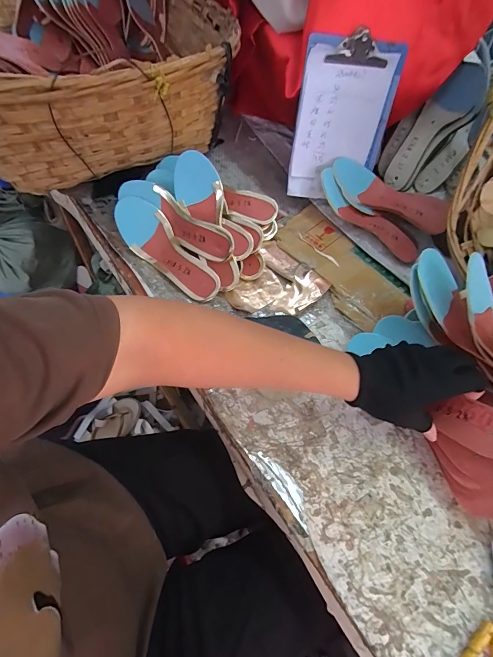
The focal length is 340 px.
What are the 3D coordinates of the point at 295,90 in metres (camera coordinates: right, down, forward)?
(0.075, -0.368, 0.533)

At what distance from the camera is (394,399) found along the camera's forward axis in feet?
1.21

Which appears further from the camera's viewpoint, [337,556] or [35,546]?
[337,556]

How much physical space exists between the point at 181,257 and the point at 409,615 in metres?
0.50

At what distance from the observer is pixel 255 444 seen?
0.41m

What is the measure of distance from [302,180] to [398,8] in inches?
10.00

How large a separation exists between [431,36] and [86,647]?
2.749ft

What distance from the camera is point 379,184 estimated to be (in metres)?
0.58

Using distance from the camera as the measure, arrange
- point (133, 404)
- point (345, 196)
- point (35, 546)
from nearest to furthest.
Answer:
point (35, 546), point (345, 196), point (133, 404)

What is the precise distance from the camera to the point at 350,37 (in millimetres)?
472

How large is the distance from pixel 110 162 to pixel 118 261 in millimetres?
154

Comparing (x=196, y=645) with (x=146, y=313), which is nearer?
(x=146, y=313)

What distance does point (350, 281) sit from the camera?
53.9cm

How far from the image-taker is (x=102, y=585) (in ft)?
1.11

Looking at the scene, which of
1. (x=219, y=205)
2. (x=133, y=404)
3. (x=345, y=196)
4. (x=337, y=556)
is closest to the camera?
(x=337, y=556)

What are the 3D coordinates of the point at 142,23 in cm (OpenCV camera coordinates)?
(-21.6, -63.5, 71.7)

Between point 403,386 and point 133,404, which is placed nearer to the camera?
point 403,386

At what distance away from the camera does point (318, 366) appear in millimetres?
330

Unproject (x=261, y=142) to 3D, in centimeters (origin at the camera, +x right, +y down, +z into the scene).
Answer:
(3.1, -38.1, 70.3)

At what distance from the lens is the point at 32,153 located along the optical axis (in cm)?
47.4

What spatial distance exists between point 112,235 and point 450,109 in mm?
595

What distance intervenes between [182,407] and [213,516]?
0.57 m

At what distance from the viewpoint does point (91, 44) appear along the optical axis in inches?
29.32
